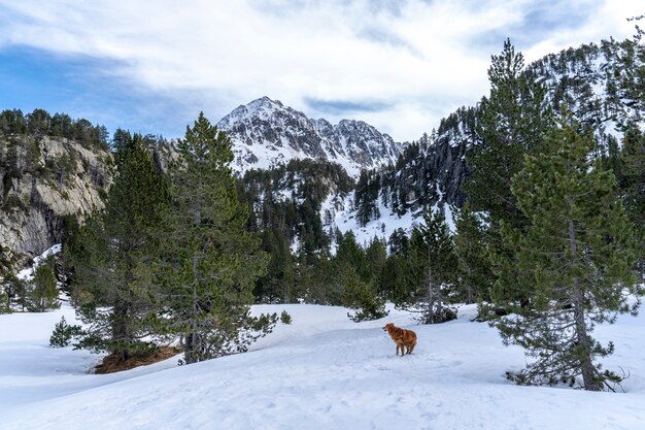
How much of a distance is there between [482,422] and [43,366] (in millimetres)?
24322

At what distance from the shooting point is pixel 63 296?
2589 inches

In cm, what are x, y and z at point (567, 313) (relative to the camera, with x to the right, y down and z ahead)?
(597, 241, 902)

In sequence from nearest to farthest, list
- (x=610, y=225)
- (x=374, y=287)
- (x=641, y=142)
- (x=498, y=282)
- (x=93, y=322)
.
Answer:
(x=610, y=225)
(x=498, y=282)
(x=641, y=142)
(x=93, y=322)
(x=374, y=287)

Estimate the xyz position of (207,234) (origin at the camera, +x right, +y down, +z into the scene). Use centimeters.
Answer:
(-510, 87, 1642)

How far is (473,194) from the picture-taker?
18281mm

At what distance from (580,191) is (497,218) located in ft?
32.5

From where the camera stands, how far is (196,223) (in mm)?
16781

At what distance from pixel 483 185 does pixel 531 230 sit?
1029 cm

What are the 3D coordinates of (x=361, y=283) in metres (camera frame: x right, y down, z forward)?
(3.34, 5.88, 31.98)

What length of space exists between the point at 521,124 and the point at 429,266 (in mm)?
9998

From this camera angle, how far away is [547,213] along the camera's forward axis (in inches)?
314

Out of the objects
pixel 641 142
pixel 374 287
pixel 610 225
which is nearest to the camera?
pixel 610 225

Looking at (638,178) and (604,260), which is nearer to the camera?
(604,260)

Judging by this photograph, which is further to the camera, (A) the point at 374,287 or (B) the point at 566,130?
(A) the point at 374,287

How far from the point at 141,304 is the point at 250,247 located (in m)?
6.93

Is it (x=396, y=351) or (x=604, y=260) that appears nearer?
(x=604, y=260)

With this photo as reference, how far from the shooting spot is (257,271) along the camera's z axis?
1819cm

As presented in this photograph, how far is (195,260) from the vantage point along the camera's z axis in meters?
16.2

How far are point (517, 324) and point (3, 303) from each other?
6055 cm

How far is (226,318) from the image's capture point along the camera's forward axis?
15992 millimetres

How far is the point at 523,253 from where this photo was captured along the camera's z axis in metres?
8.42

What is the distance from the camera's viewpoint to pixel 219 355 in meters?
17.7
